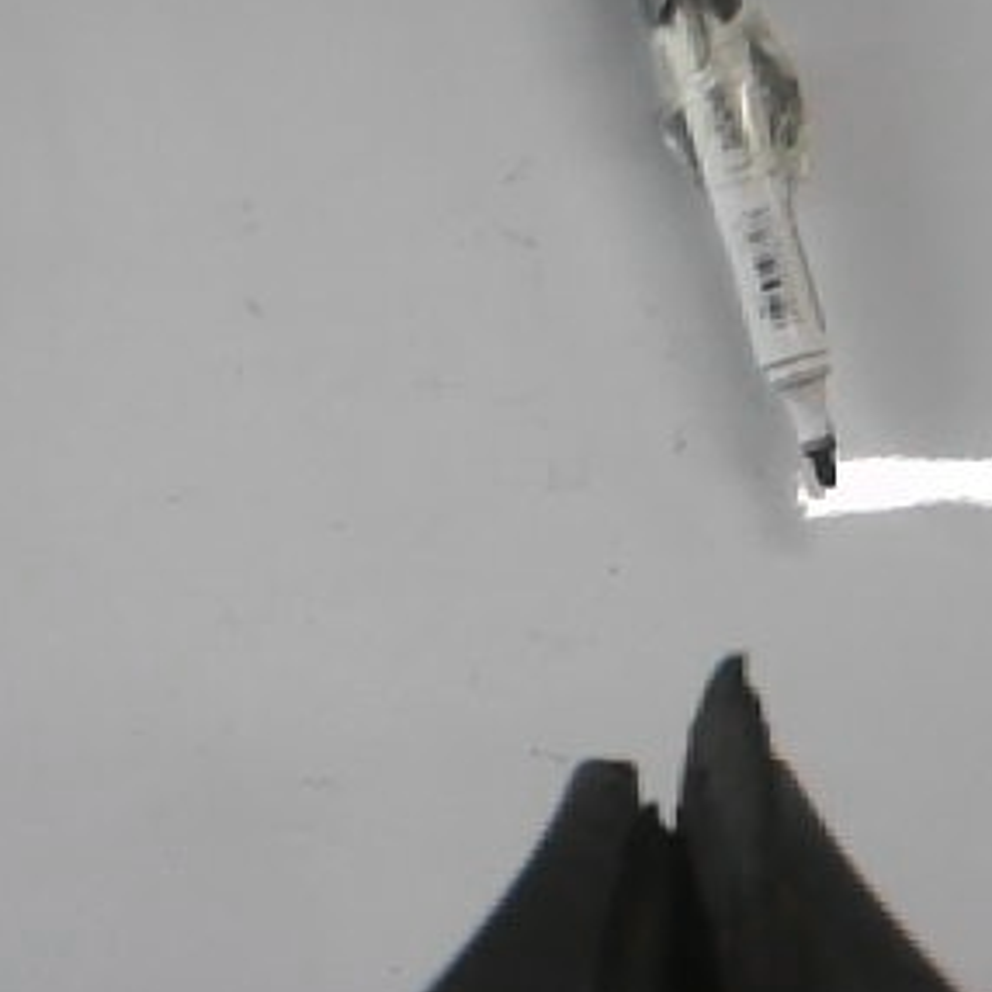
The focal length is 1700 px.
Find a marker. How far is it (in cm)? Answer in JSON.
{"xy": [730, 84], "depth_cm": 33.1}
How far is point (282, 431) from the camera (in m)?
0.350
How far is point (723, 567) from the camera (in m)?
0.349
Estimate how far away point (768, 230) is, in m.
0.330
